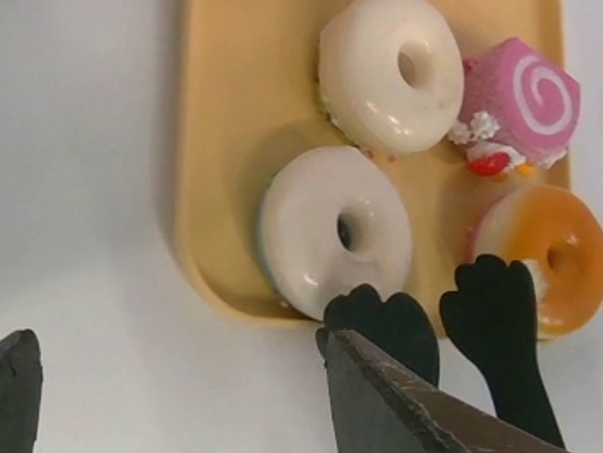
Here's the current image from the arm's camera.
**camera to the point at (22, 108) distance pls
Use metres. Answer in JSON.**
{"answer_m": 0.234}

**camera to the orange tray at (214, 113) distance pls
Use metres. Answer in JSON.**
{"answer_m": 0.278}

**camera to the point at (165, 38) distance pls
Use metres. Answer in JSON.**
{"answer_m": 0.273}

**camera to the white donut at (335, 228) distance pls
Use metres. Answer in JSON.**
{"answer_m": 0.274}

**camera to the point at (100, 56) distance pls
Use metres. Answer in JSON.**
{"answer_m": 0.255}

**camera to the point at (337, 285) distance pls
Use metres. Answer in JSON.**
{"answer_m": 0.271}

